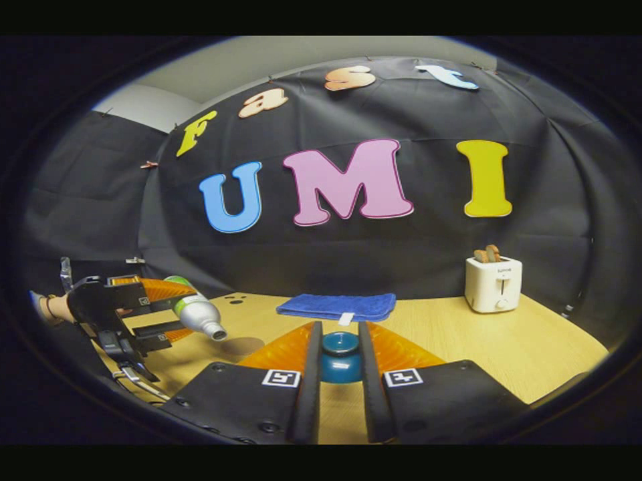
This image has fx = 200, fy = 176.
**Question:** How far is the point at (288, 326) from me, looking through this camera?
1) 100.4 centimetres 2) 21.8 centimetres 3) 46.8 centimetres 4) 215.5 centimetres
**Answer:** 3

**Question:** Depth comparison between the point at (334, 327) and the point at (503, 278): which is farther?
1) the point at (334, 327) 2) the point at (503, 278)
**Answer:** 1

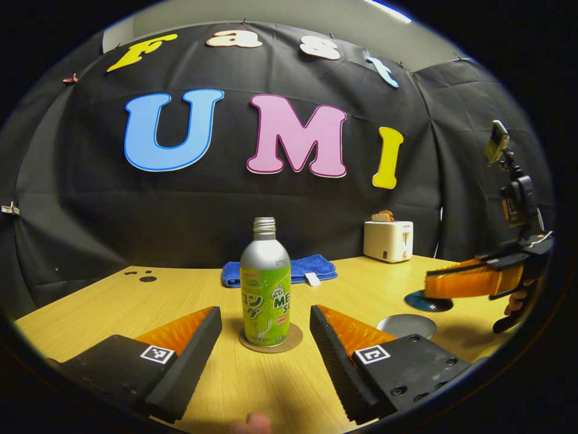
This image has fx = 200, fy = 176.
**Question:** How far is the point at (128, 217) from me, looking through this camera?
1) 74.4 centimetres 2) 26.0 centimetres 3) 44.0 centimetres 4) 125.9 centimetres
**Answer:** 3

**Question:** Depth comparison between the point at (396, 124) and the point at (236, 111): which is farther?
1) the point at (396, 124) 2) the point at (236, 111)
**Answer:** 1

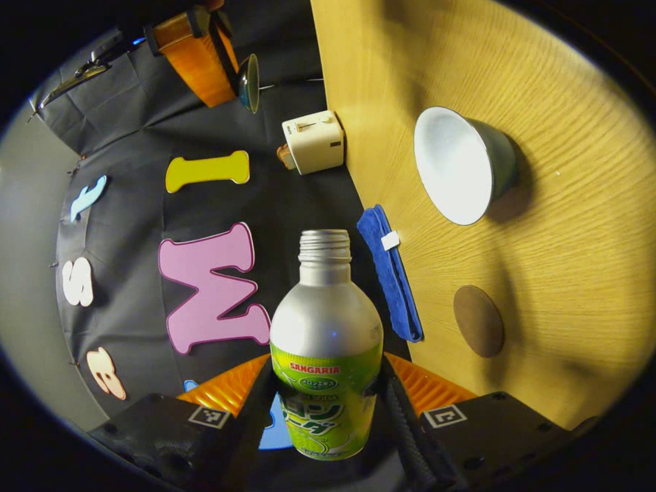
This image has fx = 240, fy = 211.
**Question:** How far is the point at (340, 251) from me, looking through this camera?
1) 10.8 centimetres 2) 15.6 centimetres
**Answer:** 1

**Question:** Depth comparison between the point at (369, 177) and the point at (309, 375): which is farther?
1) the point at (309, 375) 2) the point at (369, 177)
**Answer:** 2

